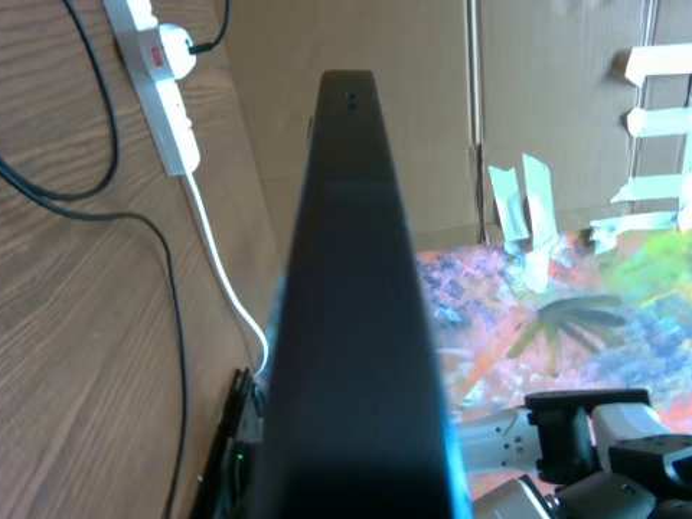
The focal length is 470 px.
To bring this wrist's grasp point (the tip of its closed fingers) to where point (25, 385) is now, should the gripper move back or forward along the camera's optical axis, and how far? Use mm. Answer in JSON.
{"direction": "forward", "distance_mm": 193}

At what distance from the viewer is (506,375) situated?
1190 mm

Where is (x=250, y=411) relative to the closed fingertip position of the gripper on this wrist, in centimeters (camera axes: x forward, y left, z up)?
(52.5, 12.7, -16.8)

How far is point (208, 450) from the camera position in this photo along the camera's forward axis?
20.78 inches

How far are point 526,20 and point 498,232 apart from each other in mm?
408

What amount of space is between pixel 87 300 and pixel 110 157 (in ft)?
0.45

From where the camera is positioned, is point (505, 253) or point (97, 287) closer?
point (97, 287)

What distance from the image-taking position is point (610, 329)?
1.12 meters

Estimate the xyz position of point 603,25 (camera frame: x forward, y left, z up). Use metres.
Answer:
(0.819, -0.456, 0.415)

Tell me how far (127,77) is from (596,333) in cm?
111.6

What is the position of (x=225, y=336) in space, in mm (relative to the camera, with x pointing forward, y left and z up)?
(636, 163, -104)

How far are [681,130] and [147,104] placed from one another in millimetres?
962

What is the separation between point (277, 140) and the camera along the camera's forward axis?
0.92m

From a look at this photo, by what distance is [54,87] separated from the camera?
35.6 centimetres

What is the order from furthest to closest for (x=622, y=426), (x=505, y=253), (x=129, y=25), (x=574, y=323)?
(x=574, y=323), (x=505, y=253), (x=129, y=25), (x=622, y=426)

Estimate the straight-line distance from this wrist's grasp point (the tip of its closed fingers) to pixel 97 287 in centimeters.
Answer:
34.1

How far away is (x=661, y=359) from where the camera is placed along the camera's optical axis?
115.7 centimetres

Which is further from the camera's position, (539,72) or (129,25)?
(539,72)

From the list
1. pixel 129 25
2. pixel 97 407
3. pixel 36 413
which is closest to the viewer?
pixel 36 413

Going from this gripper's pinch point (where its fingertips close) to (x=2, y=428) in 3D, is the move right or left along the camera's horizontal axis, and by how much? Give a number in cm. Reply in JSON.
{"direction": "left", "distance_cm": 19.7}

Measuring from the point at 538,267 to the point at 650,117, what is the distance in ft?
1.20

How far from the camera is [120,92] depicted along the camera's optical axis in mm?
452

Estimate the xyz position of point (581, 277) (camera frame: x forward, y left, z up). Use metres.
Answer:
(1.055, -0.535, -0.041)

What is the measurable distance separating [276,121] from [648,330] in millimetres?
993

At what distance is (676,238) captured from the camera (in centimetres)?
100.7

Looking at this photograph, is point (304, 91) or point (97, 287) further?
point (304, 91)

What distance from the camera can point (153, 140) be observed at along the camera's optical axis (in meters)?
0.51
